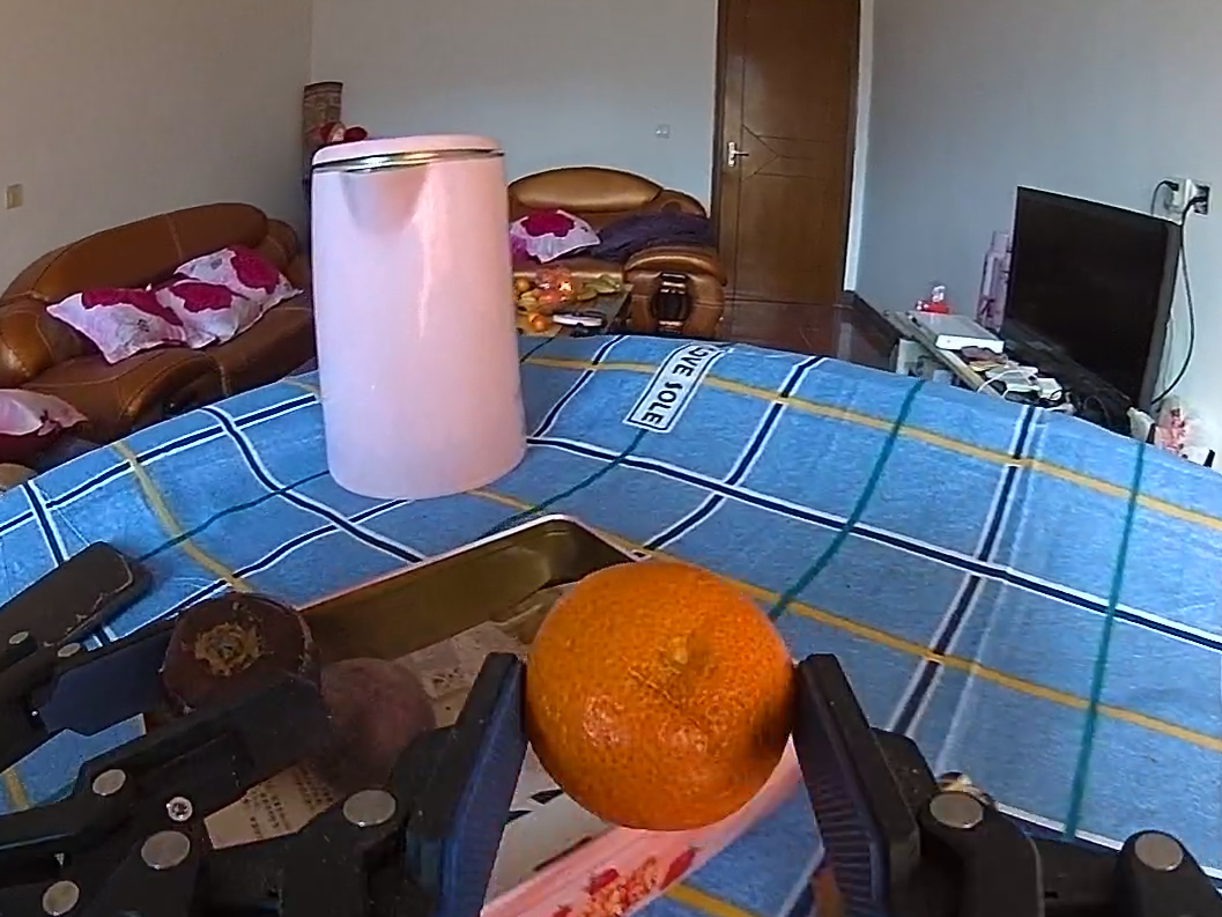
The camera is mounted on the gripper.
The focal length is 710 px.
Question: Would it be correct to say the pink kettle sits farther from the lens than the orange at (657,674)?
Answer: yes

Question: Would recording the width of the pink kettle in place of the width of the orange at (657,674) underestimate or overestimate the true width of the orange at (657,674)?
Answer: overestimate

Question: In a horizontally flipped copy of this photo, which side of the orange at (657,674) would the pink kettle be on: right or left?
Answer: right

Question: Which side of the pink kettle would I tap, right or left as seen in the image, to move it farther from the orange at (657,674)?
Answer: right

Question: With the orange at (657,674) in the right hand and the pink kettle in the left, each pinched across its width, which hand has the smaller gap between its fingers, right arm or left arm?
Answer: right arm

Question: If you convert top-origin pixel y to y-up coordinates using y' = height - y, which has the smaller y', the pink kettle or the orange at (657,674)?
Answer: the orange

